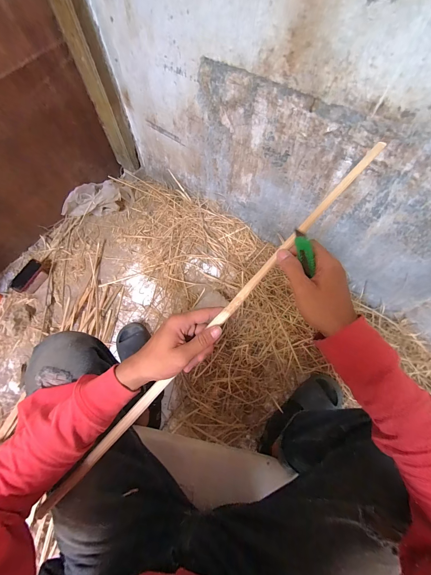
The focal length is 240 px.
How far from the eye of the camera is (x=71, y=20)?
2.194ft

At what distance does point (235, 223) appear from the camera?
1.003 metres

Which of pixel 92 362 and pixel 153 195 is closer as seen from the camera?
pixel 92 362

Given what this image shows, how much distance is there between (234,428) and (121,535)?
1.408 feet

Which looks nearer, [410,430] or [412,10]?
[410,430]

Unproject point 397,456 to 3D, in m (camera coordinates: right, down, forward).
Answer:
(0.206, 0.191, 0.280)

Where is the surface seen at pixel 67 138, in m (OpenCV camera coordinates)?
(-0.559, -0.567, 0.906)

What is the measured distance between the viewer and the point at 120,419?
1.177 ft

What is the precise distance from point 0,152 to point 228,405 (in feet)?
3.605

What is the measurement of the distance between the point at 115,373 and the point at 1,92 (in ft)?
3.030

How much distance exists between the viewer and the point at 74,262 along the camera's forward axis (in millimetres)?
1000

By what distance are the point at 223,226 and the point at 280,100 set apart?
0.510m

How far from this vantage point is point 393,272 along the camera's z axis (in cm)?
71.0

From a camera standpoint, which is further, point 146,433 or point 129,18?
point 129,18

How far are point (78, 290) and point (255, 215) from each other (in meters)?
0.750

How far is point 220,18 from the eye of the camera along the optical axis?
50.0 centimetres

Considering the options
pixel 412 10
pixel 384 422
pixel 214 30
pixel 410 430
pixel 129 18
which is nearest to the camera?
pixel 410 430

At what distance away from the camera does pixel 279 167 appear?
688 millimetres

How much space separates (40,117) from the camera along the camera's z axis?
80.8 cm

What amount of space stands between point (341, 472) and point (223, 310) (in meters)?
0.295

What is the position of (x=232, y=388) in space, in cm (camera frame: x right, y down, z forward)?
(5.6, 32.8, 79.6)

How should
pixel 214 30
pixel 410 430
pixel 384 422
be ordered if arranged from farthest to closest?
pixel 214 30
pixel 384 422
pixel 410 430

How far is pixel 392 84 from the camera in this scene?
0.421 metres
